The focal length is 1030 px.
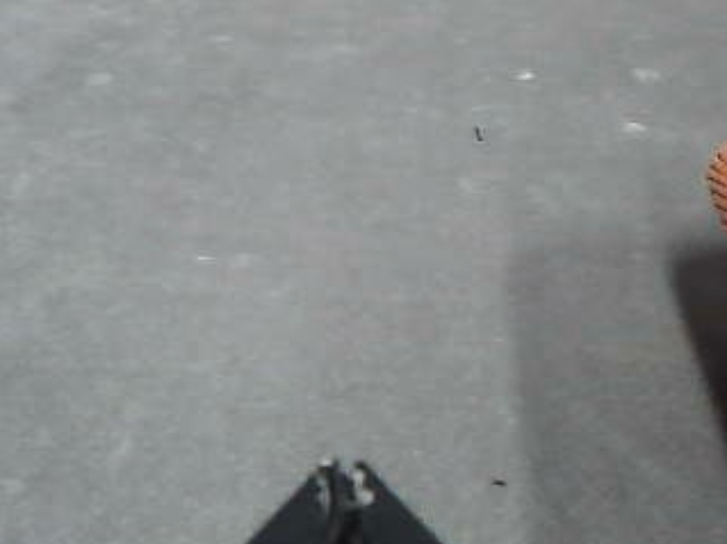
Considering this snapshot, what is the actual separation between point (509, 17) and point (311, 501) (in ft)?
1.901

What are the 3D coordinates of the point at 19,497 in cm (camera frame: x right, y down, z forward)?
(-9.9, 6.5, 29.6)

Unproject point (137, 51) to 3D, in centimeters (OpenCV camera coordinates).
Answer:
(-13.4, -13.1, 61.2)

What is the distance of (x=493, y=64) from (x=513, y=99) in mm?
51

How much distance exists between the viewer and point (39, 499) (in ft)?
0.969

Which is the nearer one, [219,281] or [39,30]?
[219,281]

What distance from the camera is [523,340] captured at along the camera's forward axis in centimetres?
36.2

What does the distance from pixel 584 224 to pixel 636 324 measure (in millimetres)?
73

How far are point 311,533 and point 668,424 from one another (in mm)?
238

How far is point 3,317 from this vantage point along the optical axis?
373 mm

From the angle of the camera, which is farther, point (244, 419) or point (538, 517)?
point (244, 419)

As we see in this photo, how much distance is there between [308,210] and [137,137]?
113mm

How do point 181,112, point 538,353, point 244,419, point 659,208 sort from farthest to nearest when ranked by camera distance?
point 181,112, point 659,208, point 538,353, point 244,419

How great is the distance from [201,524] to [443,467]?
0.239ft

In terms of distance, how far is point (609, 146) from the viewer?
0.493 m

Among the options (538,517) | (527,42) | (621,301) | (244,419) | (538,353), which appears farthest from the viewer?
(527,42)

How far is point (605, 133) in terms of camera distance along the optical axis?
0.505 m

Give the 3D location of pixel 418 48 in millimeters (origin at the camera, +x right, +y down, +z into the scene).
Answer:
(32, -131, 609)

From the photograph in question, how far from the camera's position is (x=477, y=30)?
2.088 feet

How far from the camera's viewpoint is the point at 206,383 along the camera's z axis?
34.0cm

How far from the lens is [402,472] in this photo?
1.002ft

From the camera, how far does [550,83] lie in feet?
1.840

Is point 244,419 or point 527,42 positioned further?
point 527,42
